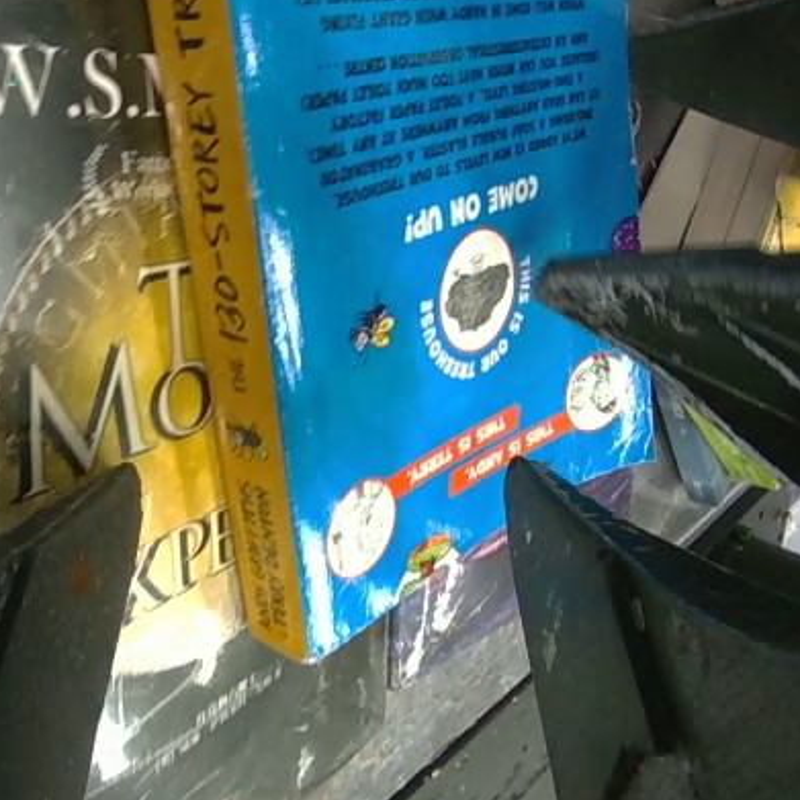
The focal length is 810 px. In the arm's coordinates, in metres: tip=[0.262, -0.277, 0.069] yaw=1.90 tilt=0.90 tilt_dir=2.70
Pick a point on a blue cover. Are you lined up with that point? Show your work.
Blue cover: pixel (402, 350)
Going straight down, the gripper lands at: (279, 465)
Offset right in the picture ≈ 0.035 m
Offset up in the picture ≈ 0.018 m
Picture right, in the arm's axes = (cos(yaw), sin(yaw)) = (cos(1.90), sin(1.90)) = (-0.323, 0.946)
Picture up, in the arm's axes = (-sin(yaw), cos(yaw)) = (-0.946, -0.323)
Move = offset right × picture right + offset up × picture up = 0.035 × (-0.323, 0.946) + 0.018 × (-0.946, -0.323) = (-0.028, 0.027) m
Goal = tip + move = (0.262, -0.277) + (-0.028, 0.027) = (0.234, -0.250) m
Distance to move = √((-0.028)² + 0.027²) = 0.039 m
Lined up (within 0.02 m)? 0.039 ≥ 0.02, so no
